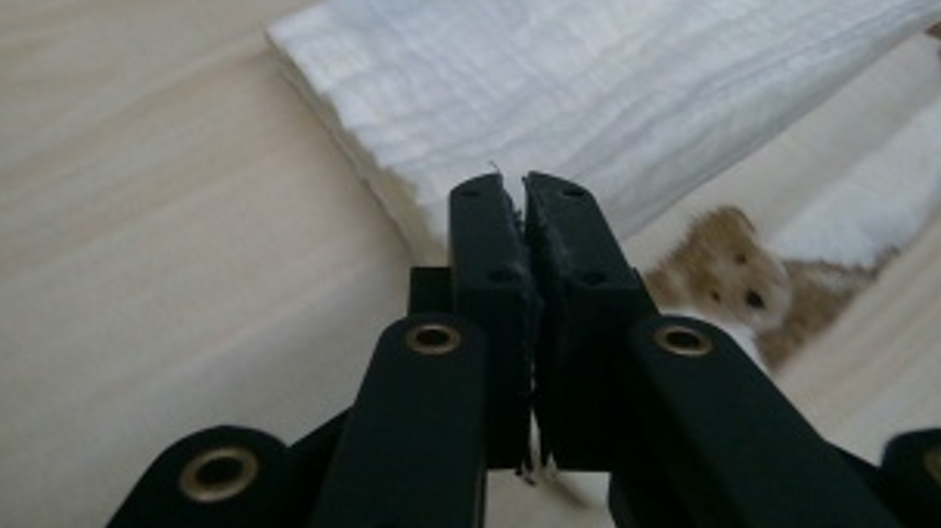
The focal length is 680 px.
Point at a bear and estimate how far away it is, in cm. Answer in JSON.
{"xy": [718, 277], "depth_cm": 17.0}
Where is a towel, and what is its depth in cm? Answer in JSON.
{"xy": [600, 54], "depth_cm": 20.4}
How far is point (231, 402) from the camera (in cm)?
14.4
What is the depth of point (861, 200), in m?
0.189
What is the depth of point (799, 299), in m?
0.169
